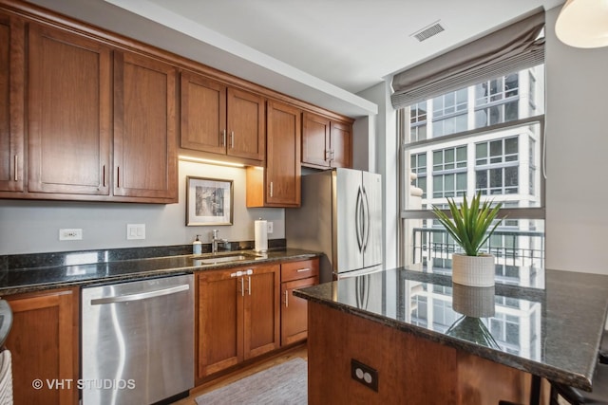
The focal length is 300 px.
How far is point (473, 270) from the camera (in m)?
1.287
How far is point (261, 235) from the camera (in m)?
2.982
